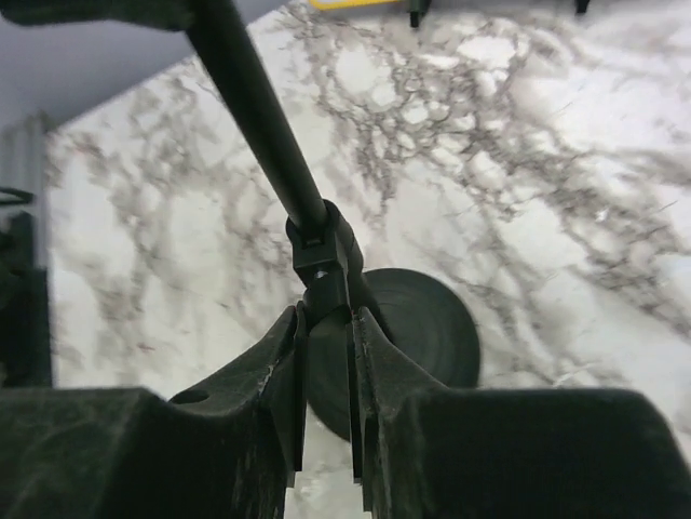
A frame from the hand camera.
> What's the depth to the surface at (x=620, y=288)? Measure in inches.
roughly 9.7 inches
> How far apart, point to point, are the surface at (x=640, y=264) and the surface at (x=170, y=173)? Measure in inches.
roughly 15.6 inches
> From where the camera stands, is the surface at (x=224, y=162) or the surface at (x=554, y=127) closer?
the surface at (x=554, y=127)
